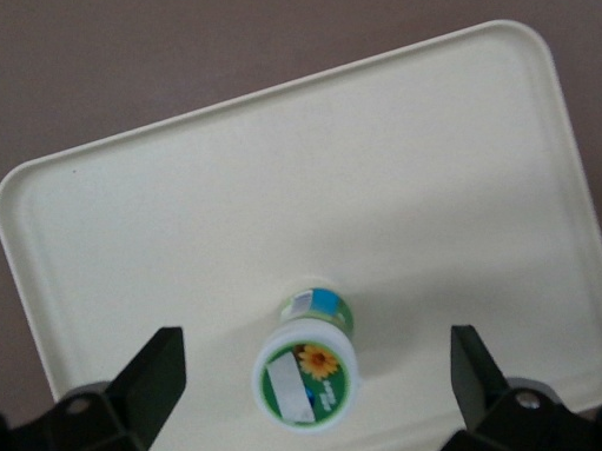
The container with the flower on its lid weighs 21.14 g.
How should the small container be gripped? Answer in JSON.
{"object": "small white-lidded container", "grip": "close the jaws gently on opposite sides of it", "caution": "avoid squeezing hard or twisting the lid"}
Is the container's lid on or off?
On, closed
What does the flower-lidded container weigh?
The flower-lidded container weighs 21.14 g.
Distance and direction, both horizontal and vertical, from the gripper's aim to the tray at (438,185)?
70 millimeters to the right and 25 millimeters up.
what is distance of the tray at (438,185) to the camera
The depth is 310 millimeters.
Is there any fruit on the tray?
No, there is no fruit on the tray.
